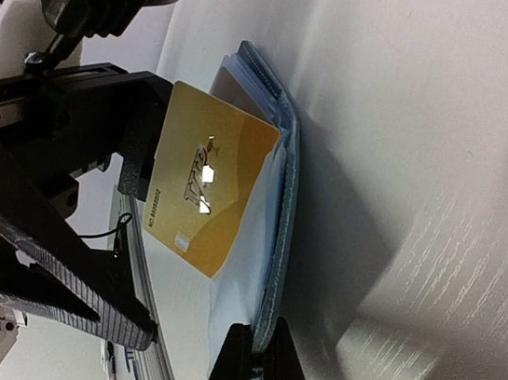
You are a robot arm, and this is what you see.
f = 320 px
Question: How do I reposition the tool tip sideways and up or down so it's aimed at the gold card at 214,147 (centimetres)?
Answer: Left by 1.4 centimeters, up by 3.8 centimeters.

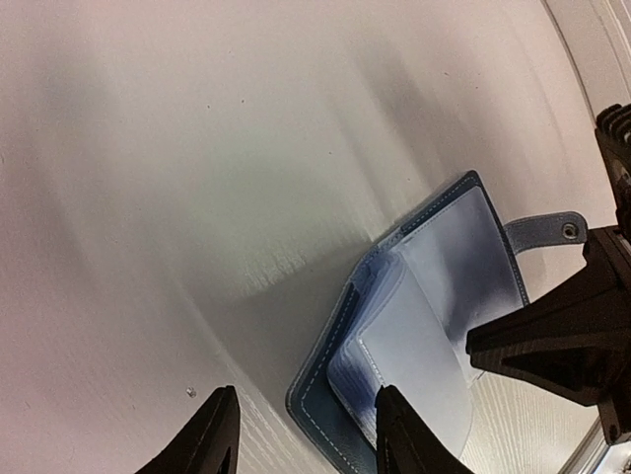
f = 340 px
Question: How do I reposition the tool tip sideways and up or down so it's aimed at the silver snap at 570,231 (centimetres)?
Answer: Right by 14.0 centimeters, up by 2.7 centimeters.

